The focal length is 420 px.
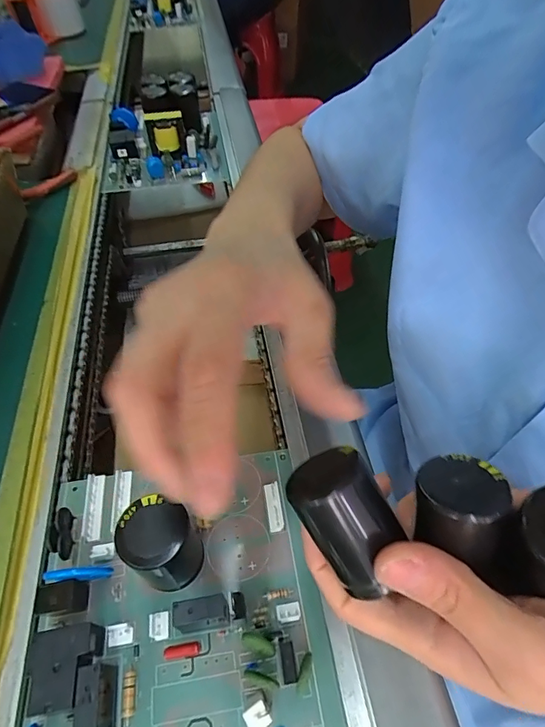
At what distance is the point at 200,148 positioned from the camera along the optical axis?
1.751ft

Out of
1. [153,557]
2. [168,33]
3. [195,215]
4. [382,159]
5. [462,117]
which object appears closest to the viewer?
[153,557]

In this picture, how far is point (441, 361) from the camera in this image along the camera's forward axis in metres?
0.237

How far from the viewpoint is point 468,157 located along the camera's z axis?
0.214m

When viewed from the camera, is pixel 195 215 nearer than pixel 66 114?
Yes

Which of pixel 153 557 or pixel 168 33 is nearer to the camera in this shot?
pixel 153 557

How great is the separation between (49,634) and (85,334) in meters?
0.216

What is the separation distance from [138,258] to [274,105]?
0.912 metres

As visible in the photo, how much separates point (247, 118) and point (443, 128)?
1.778 feet

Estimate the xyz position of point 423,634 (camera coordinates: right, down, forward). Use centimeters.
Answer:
(5.9, 10.5, 16.3)

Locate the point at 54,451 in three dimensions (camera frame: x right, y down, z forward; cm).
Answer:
(-14.1, 5.7, 27.3)

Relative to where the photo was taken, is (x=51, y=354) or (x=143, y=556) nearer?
(x=143, y=556)

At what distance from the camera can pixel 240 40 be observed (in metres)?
2.202

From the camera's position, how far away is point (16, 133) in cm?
50.6

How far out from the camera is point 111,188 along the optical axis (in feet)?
1.581

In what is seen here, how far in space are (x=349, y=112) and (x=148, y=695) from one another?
36.5 cm

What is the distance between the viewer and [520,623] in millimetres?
143

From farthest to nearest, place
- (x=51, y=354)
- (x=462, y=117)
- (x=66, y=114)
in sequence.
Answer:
(x=66, y=114)
(x=51, y=354)
(x=462, y=117)

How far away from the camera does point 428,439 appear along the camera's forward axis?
24.4 cm

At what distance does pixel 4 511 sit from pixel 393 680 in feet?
0.728

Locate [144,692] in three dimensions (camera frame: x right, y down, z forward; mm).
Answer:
(-60, 155, 199)

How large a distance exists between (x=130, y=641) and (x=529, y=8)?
34.8 cm

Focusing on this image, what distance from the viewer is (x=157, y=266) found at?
0.544m
